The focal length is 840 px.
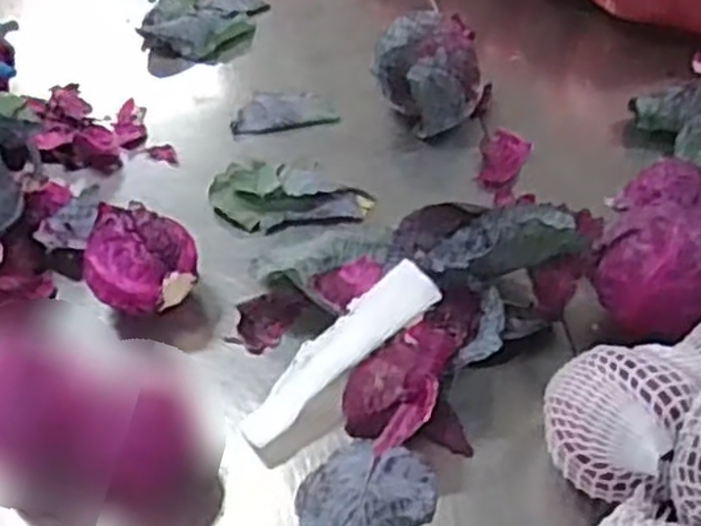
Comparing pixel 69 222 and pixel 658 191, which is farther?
pixel 69 222

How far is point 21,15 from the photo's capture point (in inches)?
52.20

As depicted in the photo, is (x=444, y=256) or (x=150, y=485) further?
(x=444, y=256)

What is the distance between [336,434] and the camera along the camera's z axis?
2.424 feet

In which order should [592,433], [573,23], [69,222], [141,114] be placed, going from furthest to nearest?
1. [573,23]
2. [141,114]
3. [69,222]
4. [592,433]

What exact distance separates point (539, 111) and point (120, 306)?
75.7 centimetres

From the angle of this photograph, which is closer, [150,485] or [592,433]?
[592,433]

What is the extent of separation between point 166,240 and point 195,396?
0.495ft

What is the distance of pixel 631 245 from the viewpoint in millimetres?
734

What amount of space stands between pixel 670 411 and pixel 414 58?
550mm

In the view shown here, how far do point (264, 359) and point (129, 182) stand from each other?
0.351 meters

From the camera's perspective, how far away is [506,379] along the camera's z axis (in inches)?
31.09

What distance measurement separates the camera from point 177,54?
1216 mm

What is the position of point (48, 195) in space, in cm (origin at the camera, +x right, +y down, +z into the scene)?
(-34.1, -7.6, 94.7)

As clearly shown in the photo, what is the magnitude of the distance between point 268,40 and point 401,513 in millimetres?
789

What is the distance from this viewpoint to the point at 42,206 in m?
0.936

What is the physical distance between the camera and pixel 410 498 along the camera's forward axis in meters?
0.682

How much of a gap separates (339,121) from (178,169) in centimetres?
21.7

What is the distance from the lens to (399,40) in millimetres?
1013

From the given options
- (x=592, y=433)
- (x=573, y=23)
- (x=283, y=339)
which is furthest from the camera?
(x=573, y=23)

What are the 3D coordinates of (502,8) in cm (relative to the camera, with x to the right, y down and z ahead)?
(23.4, -39.2, 128.8)

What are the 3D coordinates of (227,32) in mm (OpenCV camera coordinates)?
(-183, -342, 1245)

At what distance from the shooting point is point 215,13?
128.2 centimetres
